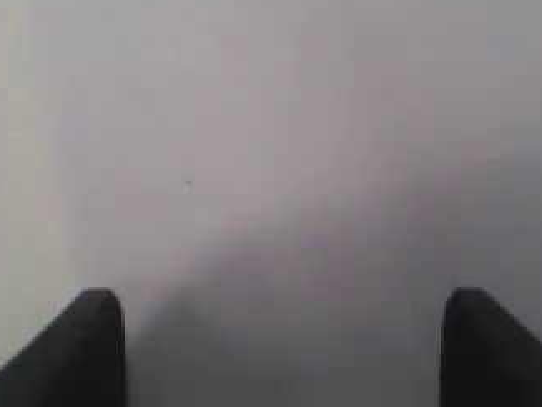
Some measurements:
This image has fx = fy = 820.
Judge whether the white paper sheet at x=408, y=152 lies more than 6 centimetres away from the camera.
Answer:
yes
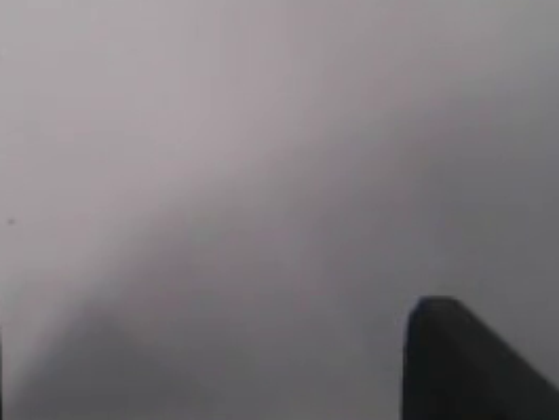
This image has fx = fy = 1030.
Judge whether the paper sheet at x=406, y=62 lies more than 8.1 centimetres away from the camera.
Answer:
yes
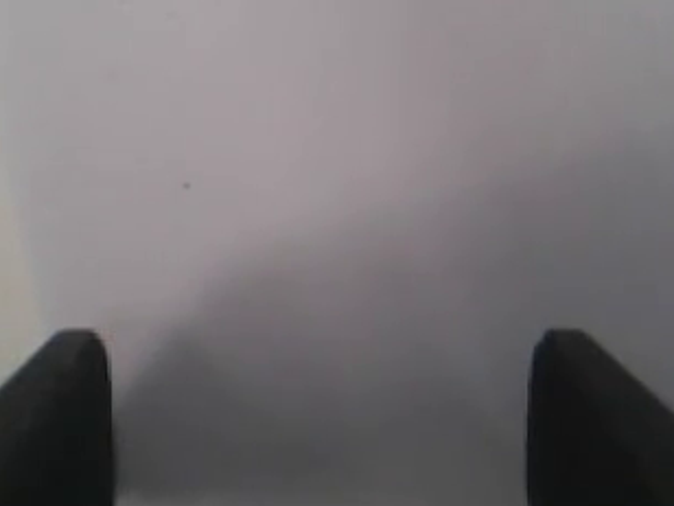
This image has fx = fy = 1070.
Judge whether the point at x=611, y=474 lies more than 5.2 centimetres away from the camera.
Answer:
yes
